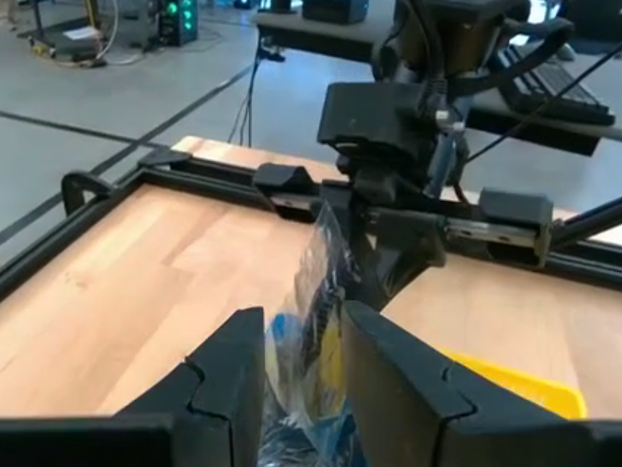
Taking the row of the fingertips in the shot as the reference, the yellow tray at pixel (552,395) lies below it.
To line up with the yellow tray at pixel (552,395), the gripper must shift right.
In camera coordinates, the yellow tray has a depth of 0.339 m.
